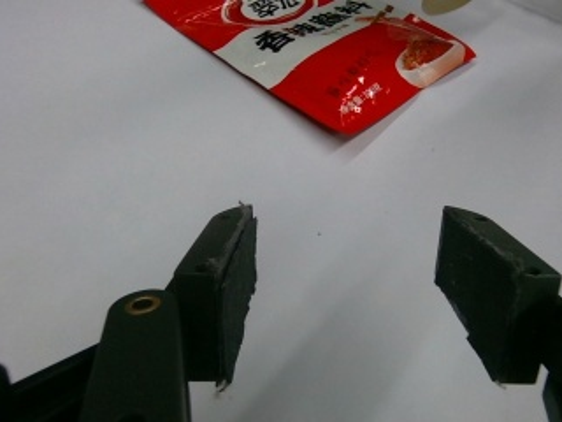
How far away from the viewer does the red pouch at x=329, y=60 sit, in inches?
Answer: It's about 9.9 inches away.
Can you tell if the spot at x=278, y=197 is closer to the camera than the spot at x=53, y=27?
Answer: Yes
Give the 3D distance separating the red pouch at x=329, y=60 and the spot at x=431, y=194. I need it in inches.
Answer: Approximately 4.4 inches.
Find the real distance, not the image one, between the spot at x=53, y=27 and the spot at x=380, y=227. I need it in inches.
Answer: Roughly 10.9 inches.
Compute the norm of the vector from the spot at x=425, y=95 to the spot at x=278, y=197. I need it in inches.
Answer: About 5.3 inches apart.
